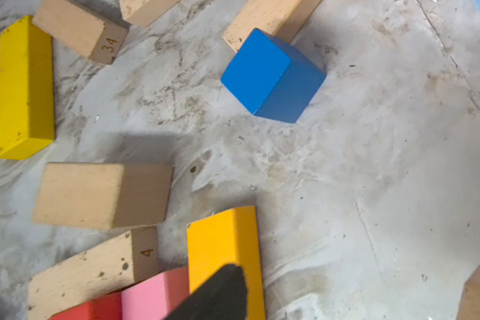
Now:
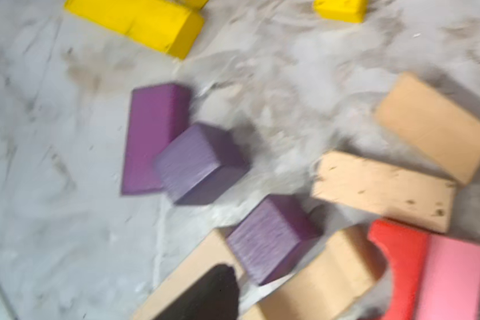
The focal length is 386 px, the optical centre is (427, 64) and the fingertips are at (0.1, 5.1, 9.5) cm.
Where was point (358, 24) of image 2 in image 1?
[53, 142]
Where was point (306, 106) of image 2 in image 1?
[31, 246]
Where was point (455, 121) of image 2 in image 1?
[88, 179]
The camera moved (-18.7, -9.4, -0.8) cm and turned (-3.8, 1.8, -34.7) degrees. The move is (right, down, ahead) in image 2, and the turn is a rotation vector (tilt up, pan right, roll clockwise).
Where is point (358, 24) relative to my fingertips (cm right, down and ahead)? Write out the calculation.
Match in image 1: (53, 142)
Lens distortion: small
Without the rotation = (53, 142) rotated by (3.8, -1.8, 34.7) degrees = (57, -119)
Parallax in x = 57 - 358 = -301 px
Pixels from centre = 57 - 427 = -370 px
Depth = (focal length · move right - pixels from centre · move ahead) / parallax = (386 · (-18.7) - (-370) · (-0.8)) / (-301) = (-7218.2 - 296) / (-301) = -7514.2 / (-301) = 25.0 cm
Right of the camera ≈ -4.4 cm
Down from the camera ≈ -2.4 cm
From the fingertips = (right, down, depth) - fingertips = (-4.4, -2.4, 25.0) - (0.1, 5.1, 9.5) = (-4.5, -7.5, 15.5) cm
If I closed now, would that point be between the fingertips? no
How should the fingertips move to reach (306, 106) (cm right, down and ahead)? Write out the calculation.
Match in image 1: (31, 246)
Lens distortion: small
Without the rotation = (31, 246) rotated by (3.8, -1.8, 34.7) degrees = (-18, -42)
Parallax in x = -18 - 306 = -324 px
Pixels from centre = -18 - 427 = -445 px
Depth = (focal length · move right - pixels from centre · move ahead) / parallax = (386 · (-18.7) - (-445) · (-0.8)) / (-324) = (-7218.2 - 356) / (-324) = -7574.2 / (-324) = 23.4 cm
Right of the camera ≈ -7.3 cm
Down from the camera ≈ 2.4 cm
From the fingertips = (right, down, depth) - fingertips = (-7.3, 2.4, 23.4) - (0.1, 5.1, 9.5) = (-7.4, -2.7, 13.9) cm
If I closed now, would that point be between the fingertips? no
